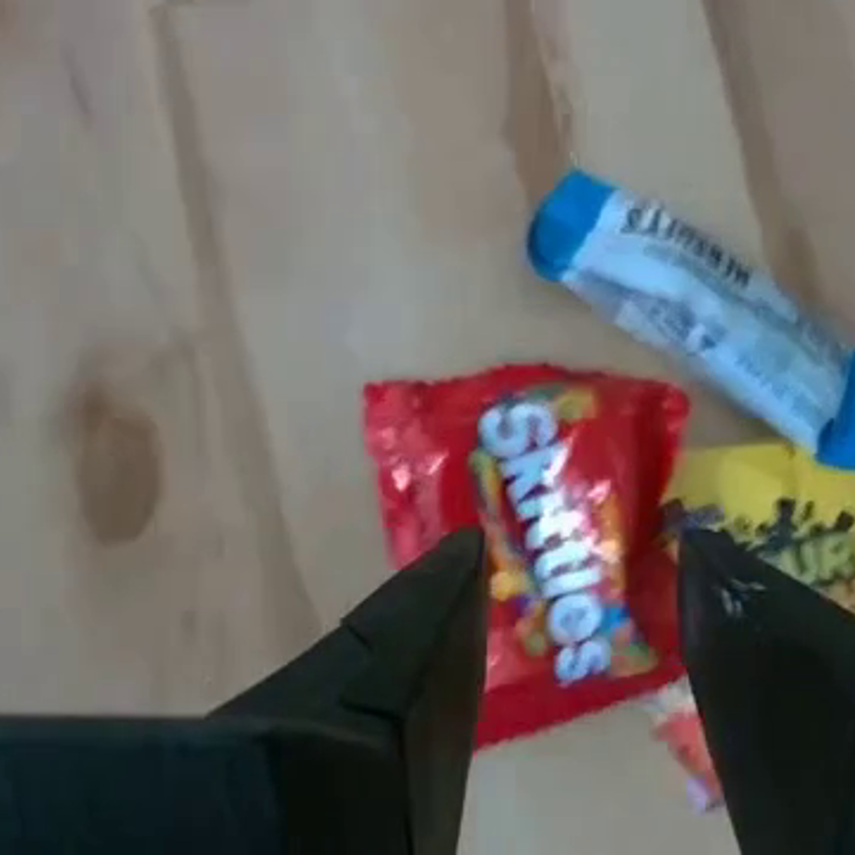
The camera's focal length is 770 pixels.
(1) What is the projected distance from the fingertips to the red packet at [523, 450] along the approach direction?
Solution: 5.3 centimeters
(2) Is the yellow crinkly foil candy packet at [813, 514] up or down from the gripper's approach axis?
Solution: down
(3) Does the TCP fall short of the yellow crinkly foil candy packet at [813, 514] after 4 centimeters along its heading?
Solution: yes
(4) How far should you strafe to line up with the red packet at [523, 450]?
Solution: left by 1.0 centimeters
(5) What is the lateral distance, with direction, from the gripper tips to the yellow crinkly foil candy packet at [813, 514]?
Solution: right by 5.6 centimeters
